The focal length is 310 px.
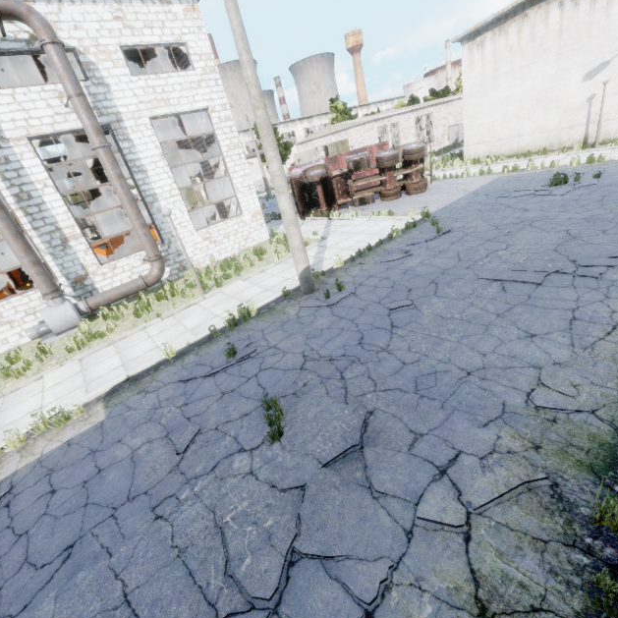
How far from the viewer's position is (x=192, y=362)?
8113mm

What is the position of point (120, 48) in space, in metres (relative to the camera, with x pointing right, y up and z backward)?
(-7.63, 10.53, -12.73)

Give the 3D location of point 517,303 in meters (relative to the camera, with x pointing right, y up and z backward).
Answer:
(4.55, 0.13, -6.87)

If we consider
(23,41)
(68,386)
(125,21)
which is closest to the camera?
(68,386)

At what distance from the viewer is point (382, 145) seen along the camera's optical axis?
81.8 feet

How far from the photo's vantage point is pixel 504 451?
408 cm

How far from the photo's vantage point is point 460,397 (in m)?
5.01

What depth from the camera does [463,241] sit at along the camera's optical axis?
35.4 ft

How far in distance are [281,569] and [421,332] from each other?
4911 mm

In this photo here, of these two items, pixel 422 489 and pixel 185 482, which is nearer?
pixel 422 489

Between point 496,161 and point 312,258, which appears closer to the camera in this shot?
point 312,258

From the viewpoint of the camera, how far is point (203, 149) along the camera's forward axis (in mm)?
19270

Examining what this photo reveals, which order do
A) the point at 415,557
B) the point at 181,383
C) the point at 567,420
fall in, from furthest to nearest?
the point at 181,383 > the point at 567,420 > the point at 415,557

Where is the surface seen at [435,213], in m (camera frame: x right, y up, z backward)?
(5.89, 4.44, -14.61)

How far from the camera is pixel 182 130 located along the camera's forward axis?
2031 cm

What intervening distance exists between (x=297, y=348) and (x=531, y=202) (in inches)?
462

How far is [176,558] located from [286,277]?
30.1ft

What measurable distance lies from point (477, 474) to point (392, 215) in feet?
46.3

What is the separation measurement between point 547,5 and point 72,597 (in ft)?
97.9

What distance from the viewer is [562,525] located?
10.7 ft

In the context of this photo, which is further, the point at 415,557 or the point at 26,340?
the point at 26,340

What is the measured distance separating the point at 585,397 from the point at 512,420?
110 centimetres

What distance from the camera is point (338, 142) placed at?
110ft
